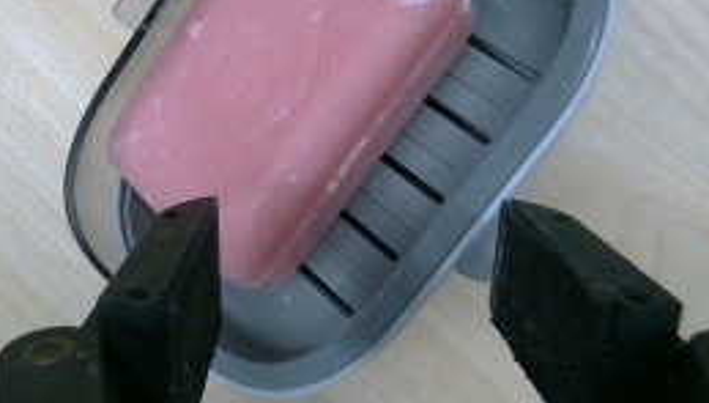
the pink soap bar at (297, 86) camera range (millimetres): 138
